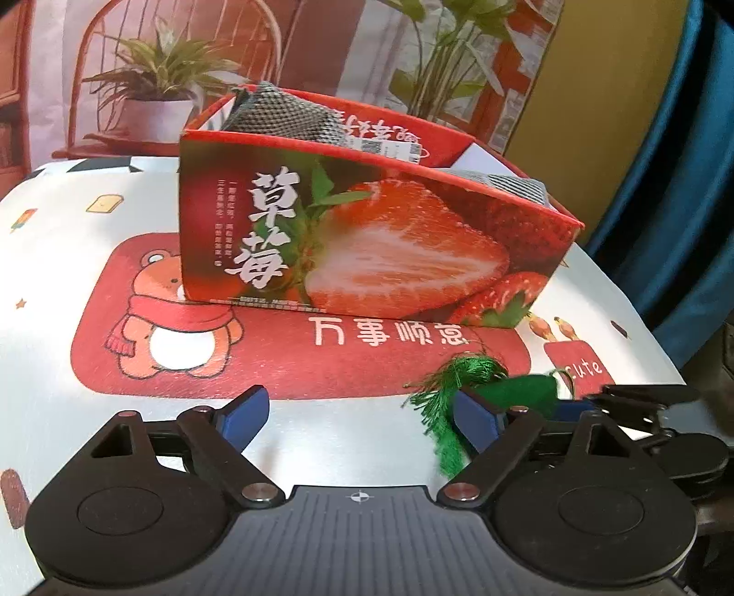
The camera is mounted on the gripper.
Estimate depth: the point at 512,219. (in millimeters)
224 mm.
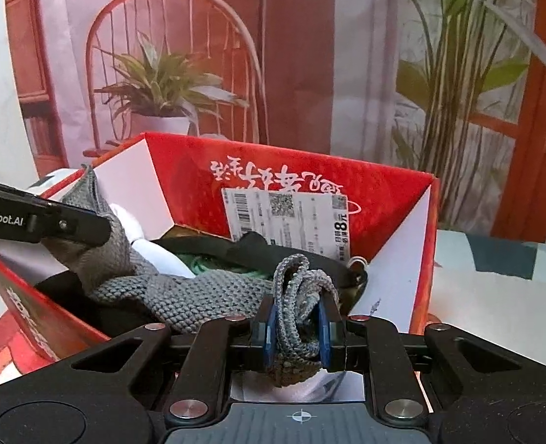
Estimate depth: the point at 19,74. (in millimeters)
764 mm.
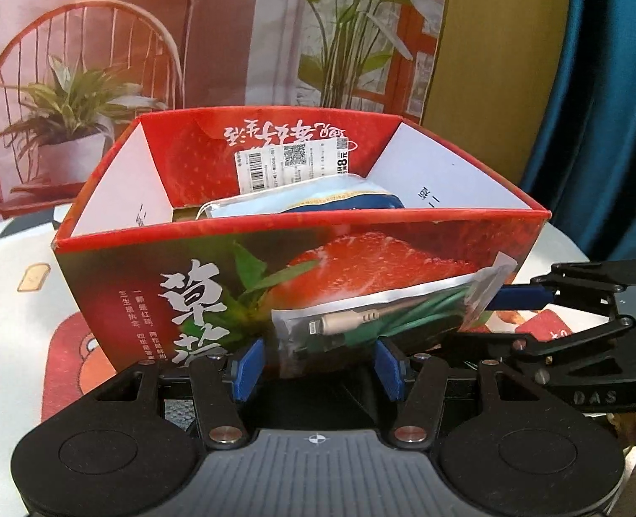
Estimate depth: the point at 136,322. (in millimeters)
127 mm.
